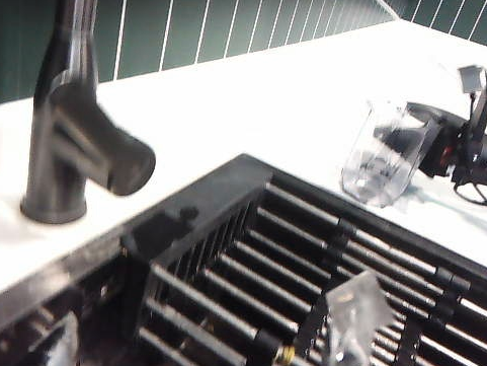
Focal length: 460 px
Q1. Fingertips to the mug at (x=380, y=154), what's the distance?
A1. 441 mm.

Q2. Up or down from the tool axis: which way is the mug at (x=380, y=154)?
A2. Down.

